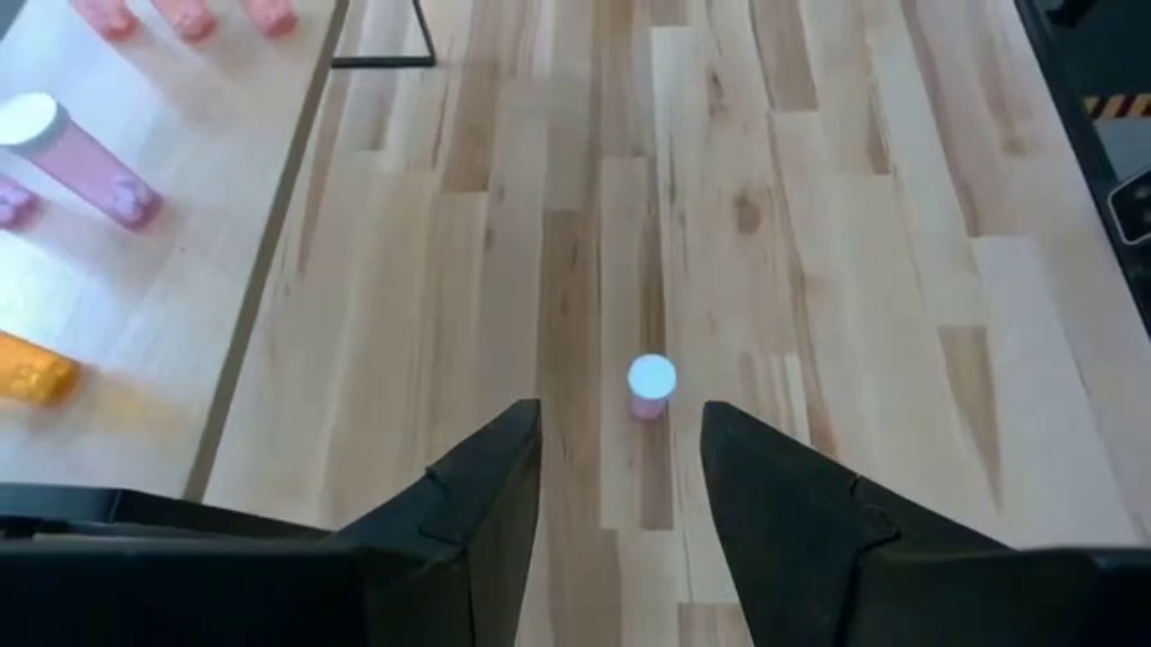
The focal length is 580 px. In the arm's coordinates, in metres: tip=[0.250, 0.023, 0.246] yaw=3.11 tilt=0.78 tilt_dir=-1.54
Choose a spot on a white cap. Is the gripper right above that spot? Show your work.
White cap: pixel (653, 371)
Spot straight below the gripper: (627, 543)
Error right in the image ~ 0.017 m
Error up in the image ~ 0.087 m
Image right, in the arm's axes = (cos(yaw), sin(yaw)) = (cos(3.11), sin(3.11)) = (-1.000, 0.032)
Image up, in the arm's axes = (-sin(yaw), cos(yaw)) = (-0.032, -1.000)
Move = error right * image right + error up * image up = 0.017 * (-1.000, 0.032) + 0.087 * (-0.032, -1.000) = (-0.020, -0.086) m
Target = tip + move = (0.250, 0.023) + (-0.020, -0.086) = (0.230, -0.063) m
Distance to move = sqrt((-0.020)**2 + (-0.086)**2) = 0.088 m
Lined up (within 0.02 m)? 0.088 >= 0.02, so no
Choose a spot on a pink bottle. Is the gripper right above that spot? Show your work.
Pink bottle: pixel (74, 169)
Spot straight below the gripper: (627, 543)
Error right in the image ~ -0.316 m
Error up in the image ~ 0.199 m
Image right, in the arm's axes = (cos(yaw), sin(yaw)) = (cos(3.11), sin(3.11)) = (-1.000, 0.032)
Image up, in the arm's axes = (-sin(yaw), cos(yaw)) = (-0.032, -1.000)
Move = error right * image right + error up * image up = -0.316 * (-1.000, 0.032) + 0.199 * (-0.032, -1.000) = (0.310, -0.209) m
Target = tip + move = (0.250, 0.023) + (0.310, -0.209) = (0.560, -0.186) m
Distance to move = sqrt(0.310**2 + (-0.209)**2) = 0.374 m
Lined up (within 0.02 m)? 0.374 >= 0.02, so no
